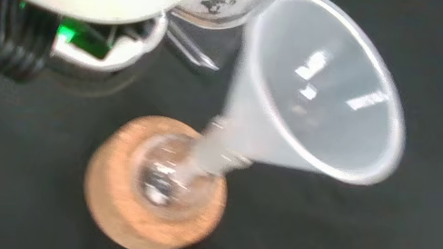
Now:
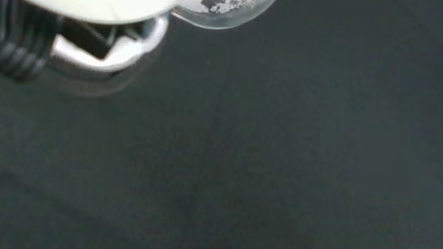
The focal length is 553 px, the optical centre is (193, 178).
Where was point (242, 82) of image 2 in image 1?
[439, 224]
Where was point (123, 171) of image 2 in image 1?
out of view
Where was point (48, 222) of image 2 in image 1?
out of view
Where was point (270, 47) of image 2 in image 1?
out of view
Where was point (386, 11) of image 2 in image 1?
out of view
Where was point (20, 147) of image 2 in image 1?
out of view
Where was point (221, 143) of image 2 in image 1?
out of view
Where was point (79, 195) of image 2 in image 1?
out of view
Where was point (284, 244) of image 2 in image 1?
out of view
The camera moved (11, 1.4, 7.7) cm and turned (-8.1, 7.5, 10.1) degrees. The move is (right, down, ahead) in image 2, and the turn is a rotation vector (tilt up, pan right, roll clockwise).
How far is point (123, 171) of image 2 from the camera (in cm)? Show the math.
In image 1: out of view, so can't triangulate
Depth by eye ≈ 35.3 cm
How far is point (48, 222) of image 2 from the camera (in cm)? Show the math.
In image 1: out of view, so can't triangulate
Depth by eye ≈ 31.4 cm
